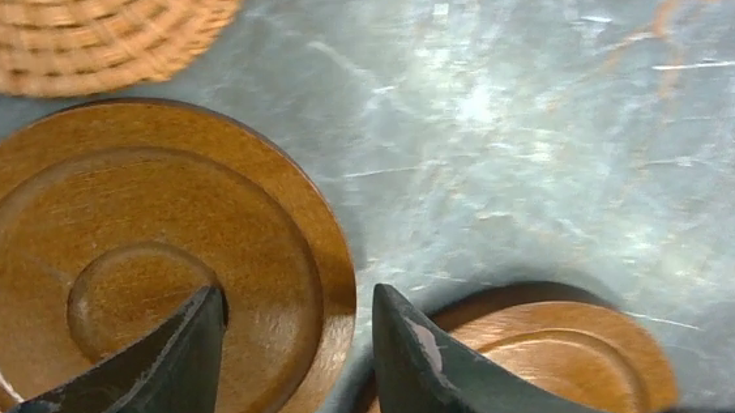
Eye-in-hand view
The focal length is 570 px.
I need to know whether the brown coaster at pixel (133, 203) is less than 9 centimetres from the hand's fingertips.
Yes
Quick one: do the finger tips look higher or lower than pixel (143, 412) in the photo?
Higher
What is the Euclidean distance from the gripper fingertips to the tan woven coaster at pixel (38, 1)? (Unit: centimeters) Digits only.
9.1
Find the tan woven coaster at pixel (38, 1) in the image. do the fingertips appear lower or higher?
Lower
